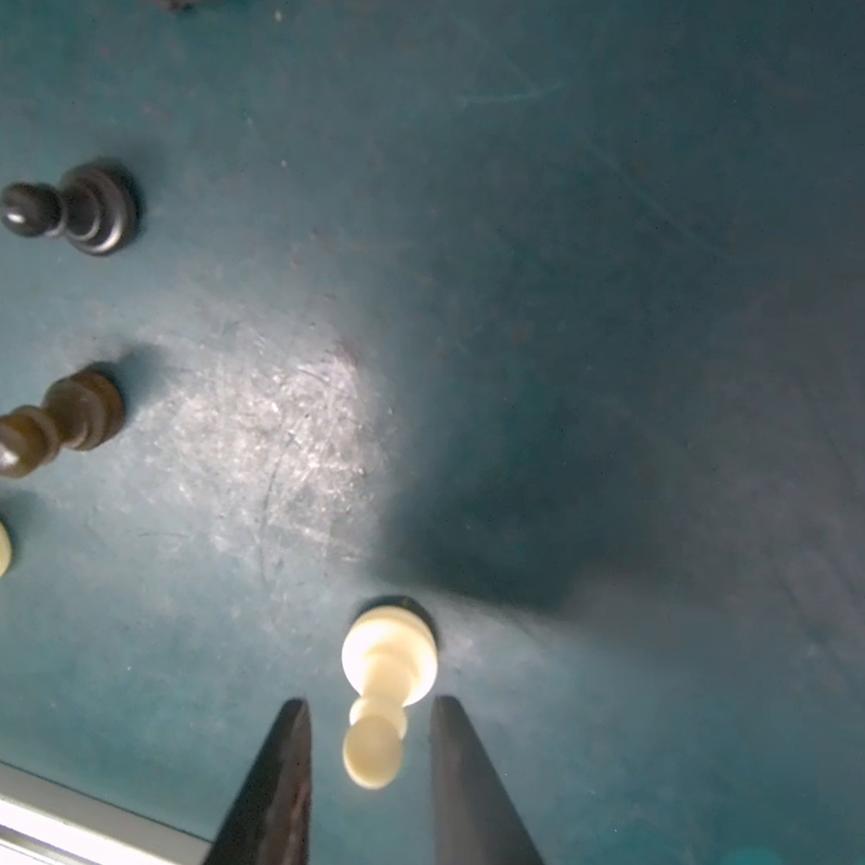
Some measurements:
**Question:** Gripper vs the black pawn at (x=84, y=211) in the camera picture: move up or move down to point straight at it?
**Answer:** up

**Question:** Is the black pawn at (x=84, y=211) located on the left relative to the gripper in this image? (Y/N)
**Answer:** Y

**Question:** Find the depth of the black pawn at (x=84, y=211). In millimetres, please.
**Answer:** 103

